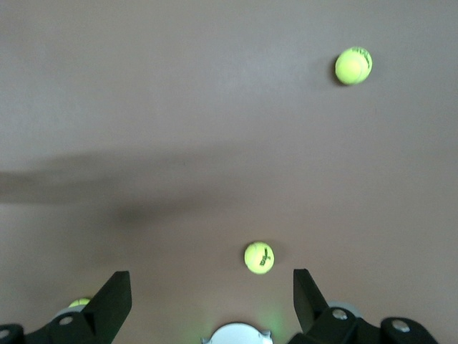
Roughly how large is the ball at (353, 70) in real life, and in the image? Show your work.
Real size ~ 6.8 cm
Edge pixels: (353, 46), (353, 84)
Apparent size = 84 - 46 = 38 px
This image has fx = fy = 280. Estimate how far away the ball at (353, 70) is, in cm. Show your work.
Distance from the camera = focal length * real size / apparent size = 280 * 6.8 / 38 = 50.1 cm
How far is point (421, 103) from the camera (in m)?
0.587
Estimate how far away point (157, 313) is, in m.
0.716
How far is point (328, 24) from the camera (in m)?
0.550
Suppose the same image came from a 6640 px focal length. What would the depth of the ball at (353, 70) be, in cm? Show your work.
Distance from the camera = focal length * real size / apparent size = 6640 * 6.8 / 38 = 1188.2 cm
